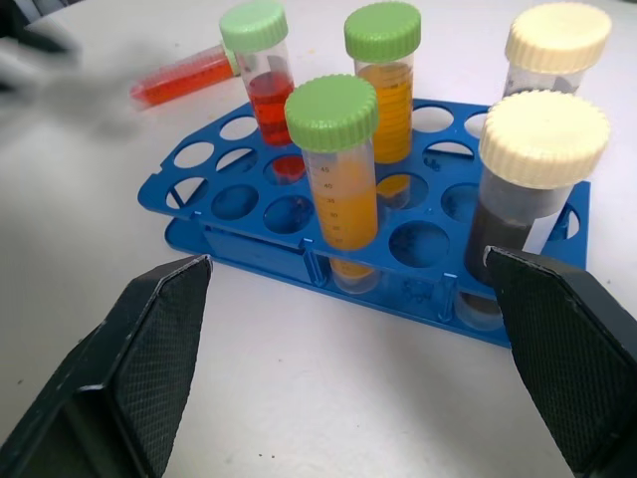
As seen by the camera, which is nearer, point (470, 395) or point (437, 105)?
point (470, 395)

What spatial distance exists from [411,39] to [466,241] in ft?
0.304

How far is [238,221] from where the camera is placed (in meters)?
0.209

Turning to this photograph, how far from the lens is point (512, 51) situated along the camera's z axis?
6.21 inches

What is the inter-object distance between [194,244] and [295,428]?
0.132 m

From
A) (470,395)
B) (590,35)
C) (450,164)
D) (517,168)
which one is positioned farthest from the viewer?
(450,164)

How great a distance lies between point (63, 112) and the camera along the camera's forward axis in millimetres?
415

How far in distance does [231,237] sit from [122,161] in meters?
0.185

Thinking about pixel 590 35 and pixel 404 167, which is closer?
pixel 590 35

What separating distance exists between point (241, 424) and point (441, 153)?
0.180 m

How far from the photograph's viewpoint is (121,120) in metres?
0.383

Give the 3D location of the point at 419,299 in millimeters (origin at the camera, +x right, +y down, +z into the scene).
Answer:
(54, 32, 207)

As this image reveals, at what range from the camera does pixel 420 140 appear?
231mm

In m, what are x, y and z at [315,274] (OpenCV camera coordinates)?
(0.000, 0.019, 0.216)

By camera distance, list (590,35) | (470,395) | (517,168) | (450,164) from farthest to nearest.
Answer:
(450,164) > (470,395) > (590,35) > (517,168)

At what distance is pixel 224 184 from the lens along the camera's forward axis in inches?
9.12

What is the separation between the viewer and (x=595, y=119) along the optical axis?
111 millimetres

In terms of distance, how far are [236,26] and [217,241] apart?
11.4cm

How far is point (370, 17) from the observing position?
0.604ft

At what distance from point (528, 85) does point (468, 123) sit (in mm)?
92

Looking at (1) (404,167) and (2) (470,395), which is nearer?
(2) (470,395)

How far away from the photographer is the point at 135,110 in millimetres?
390

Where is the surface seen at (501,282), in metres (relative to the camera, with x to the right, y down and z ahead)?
(0.044, 0.010, 0.093)
